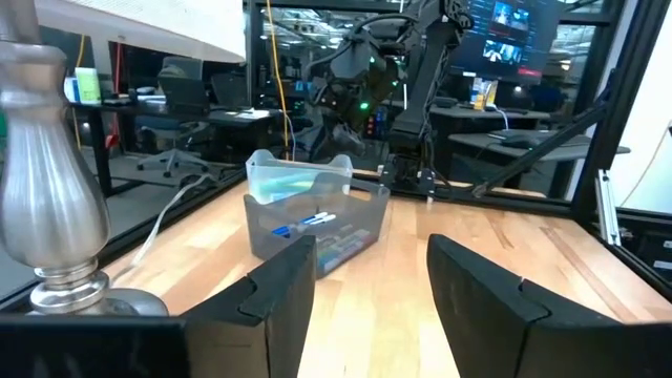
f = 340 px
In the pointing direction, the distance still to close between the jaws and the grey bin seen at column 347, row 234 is 12 inches.
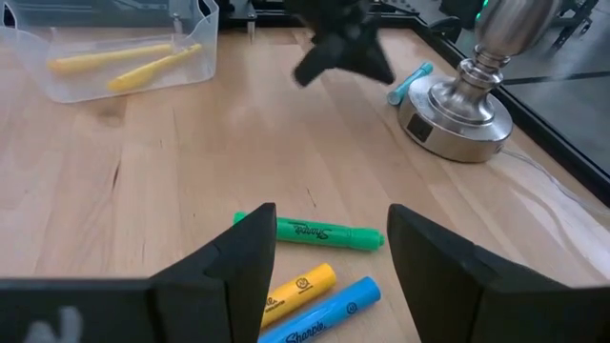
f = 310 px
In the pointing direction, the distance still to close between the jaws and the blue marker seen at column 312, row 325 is 2 inches.
